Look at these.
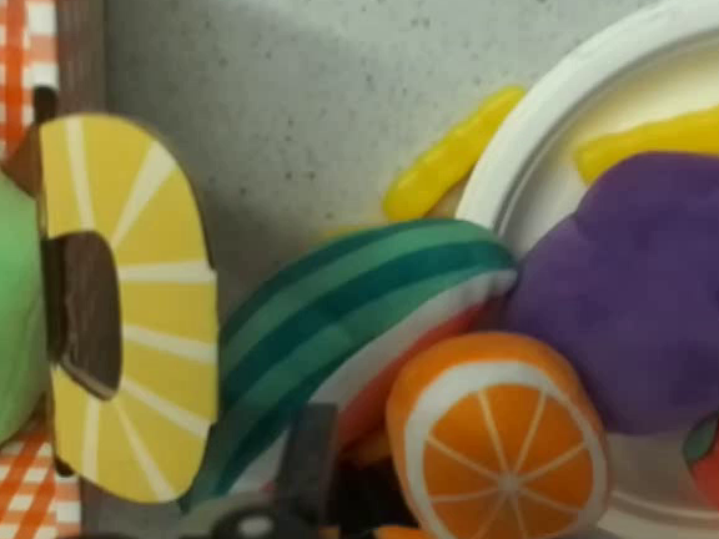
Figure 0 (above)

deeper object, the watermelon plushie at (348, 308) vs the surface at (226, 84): the surface at (226, 84)
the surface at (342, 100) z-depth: 27.0 cm
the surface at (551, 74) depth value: 24.7 cm
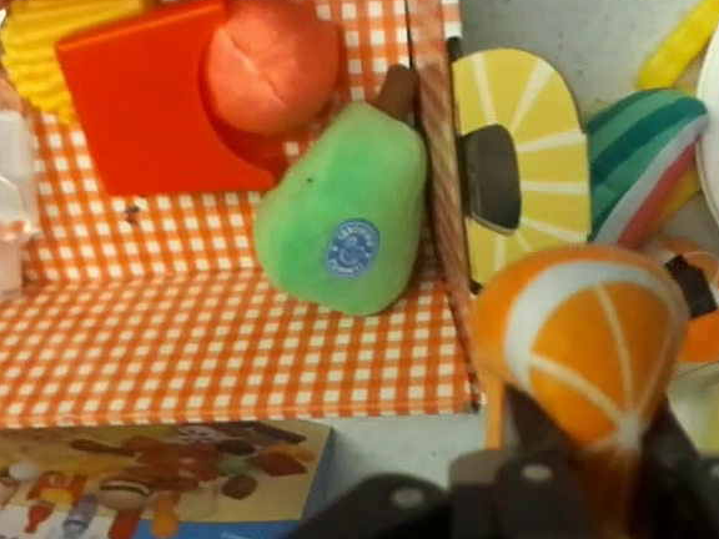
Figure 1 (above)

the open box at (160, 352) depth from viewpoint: 37.9 cm
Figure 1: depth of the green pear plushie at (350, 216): 34.1 cm
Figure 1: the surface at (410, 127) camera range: 34.6 cm
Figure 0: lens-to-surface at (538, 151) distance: 25.5 cm
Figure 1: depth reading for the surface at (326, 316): 37.9 cm
